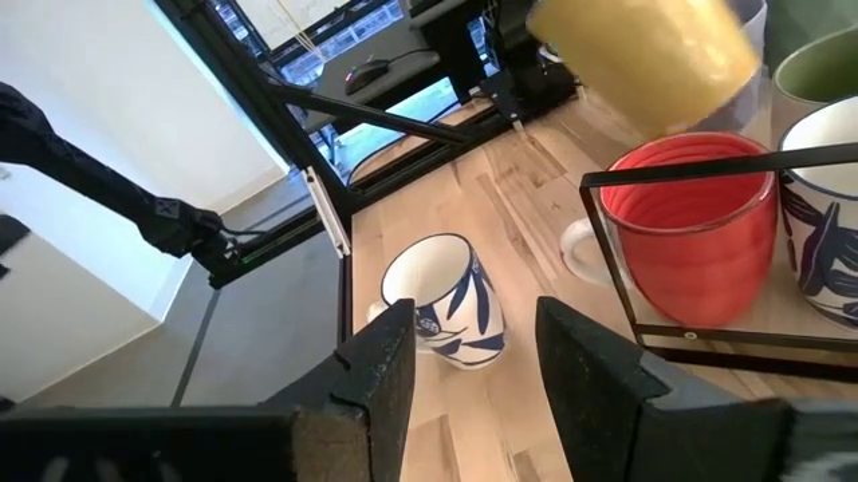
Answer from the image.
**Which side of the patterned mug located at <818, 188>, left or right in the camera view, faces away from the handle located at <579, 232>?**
right

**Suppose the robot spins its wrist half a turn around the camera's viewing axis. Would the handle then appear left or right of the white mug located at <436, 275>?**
left

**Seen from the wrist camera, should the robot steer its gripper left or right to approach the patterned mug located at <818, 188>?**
right

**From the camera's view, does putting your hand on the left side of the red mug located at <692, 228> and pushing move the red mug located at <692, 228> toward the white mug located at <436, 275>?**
no

